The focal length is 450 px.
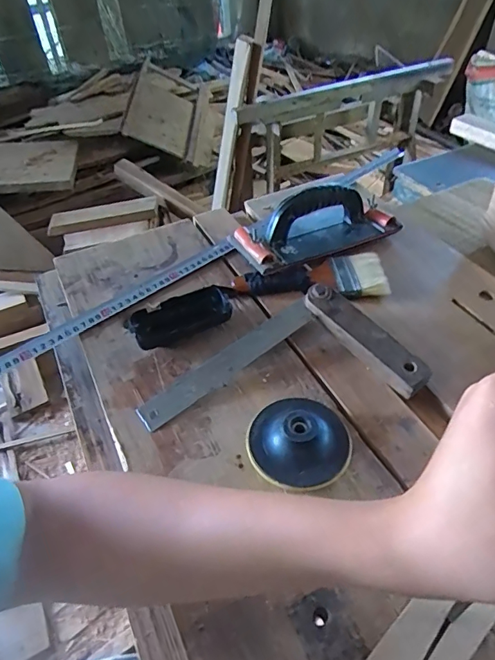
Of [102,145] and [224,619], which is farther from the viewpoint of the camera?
[102,145]

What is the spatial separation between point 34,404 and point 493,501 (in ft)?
5.42

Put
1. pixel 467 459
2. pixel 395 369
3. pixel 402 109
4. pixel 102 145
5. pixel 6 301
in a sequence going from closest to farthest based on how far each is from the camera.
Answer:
pixel 467 459 → pixel 395 369 → pixel 402 109 → pixel 6 301 → pixel 102 145

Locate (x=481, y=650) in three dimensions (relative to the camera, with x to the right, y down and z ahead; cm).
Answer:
(15.3, 20.9, 29.7)

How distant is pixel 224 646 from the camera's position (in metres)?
0.31

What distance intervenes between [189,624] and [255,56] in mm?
1283

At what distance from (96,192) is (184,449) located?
87.27 inches

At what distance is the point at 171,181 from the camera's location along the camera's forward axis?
2.44 metres

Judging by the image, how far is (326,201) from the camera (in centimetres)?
59.7

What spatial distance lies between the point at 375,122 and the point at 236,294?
1.35 meters

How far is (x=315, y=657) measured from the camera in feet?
0.98

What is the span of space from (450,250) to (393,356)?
0.24 m

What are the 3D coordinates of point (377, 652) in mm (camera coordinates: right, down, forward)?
(82, 205, 289)

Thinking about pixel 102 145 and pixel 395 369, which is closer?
pixel 395 369

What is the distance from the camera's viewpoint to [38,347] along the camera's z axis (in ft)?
1.67

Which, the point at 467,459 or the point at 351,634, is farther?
the point at 351,634

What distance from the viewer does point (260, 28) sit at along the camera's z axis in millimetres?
1124

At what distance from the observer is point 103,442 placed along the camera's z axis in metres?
0.44

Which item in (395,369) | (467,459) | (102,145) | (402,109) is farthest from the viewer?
(102,145)

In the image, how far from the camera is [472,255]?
2.184ft

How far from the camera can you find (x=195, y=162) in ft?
7.67

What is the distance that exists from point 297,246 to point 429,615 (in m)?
0.43

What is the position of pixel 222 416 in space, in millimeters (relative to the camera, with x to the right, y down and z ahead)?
(-24, 83, 435)
